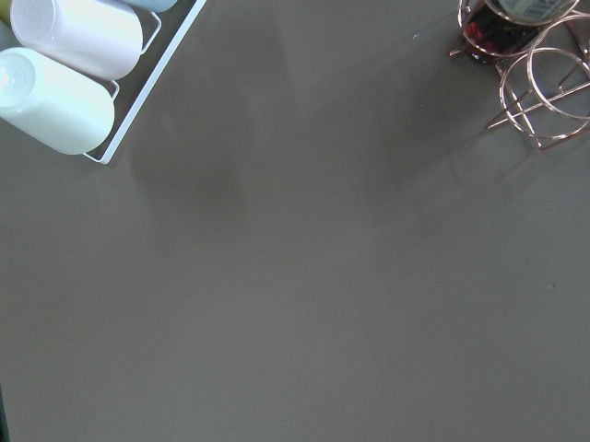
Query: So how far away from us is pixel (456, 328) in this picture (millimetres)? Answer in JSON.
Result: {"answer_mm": 439}
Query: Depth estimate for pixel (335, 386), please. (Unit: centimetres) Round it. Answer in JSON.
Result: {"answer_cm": 45}
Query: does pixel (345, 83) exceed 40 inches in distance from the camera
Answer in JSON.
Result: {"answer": false}
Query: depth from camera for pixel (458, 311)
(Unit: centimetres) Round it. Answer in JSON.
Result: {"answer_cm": 44}
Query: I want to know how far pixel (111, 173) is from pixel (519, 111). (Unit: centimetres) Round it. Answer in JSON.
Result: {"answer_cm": 45}
